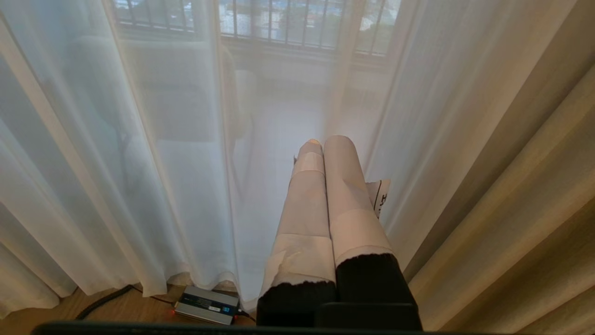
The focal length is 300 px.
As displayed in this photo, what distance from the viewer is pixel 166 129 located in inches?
25.26

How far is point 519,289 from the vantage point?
1.945 feet

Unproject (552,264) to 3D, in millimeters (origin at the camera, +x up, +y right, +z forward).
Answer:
(-171, 459, 534)

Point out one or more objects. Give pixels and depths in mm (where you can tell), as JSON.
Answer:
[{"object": "sheers", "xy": [139, 163]}, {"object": "black cable", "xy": [102, 300]}, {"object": "small grey box", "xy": [207, 304], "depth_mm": 1103}, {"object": "beige drape", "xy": [535, 186], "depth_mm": 472}, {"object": "wooden floor", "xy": [37, 316], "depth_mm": 982}]

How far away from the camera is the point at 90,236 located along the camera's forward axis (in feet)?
2.807

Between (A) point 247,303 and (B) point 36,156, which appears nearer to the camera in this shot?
(B) point 36,156

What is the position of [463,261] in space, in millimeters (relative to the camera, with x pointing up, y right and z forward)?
(-188, 337, 605)

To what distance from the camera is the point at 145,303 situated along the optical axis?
110.6 centimetres

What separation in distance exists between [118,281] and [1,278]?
1.002ft

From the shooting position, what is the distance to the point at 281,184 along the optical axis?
0.718 metres

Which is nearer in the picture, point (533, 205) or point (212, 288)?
point (533, 205)

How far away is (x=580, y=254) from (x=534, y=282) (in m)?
0.103

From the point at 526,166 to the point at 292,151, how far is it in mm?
417

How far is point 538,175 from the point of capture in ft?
1.527

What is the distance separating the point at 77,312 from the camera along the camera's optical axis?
1038 mm

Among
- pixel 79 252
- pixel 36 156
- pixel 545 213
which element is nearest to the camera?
pixel 545 213

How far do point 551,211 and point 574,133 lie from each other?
12.1 cm

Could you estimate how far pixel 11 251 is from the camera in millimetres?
833
